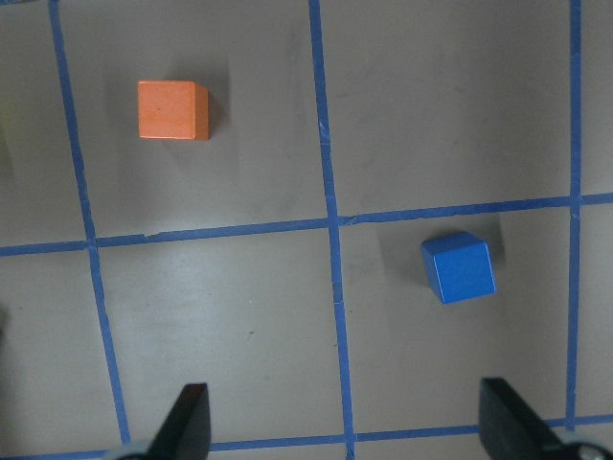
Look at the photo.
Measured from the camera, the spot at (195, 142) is 430 mm away.
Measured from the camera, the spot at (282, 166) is 432 mm away.
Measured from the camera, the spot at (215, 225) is 444 mm away.
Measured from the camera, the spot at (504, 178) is 430 mm away.
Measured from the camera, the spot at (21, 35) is 415 mm away.
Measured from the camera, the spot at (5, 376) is 477 mm away.
